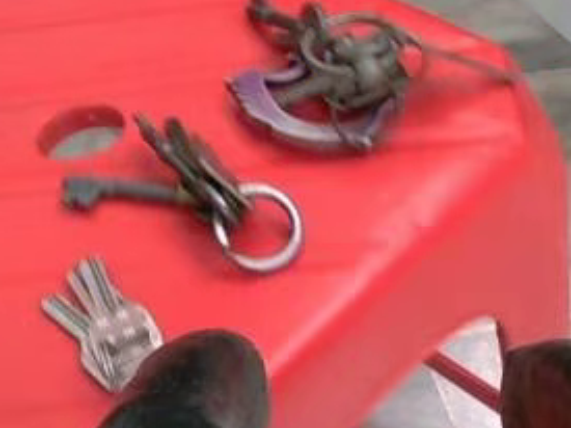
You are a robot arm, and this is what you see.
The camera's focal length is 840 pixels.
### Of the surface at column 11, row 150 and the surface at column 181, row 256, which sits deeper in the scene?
surface at column 11, row 150

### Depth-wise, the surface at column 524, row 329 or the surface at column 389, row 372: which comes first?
surface at column 389, row 372

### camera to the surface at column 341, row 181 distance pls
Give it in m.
0.275

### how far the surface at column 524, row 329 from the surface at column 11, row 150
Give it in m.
0.211

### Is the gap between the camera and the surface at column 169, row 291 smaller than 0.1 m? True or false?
False

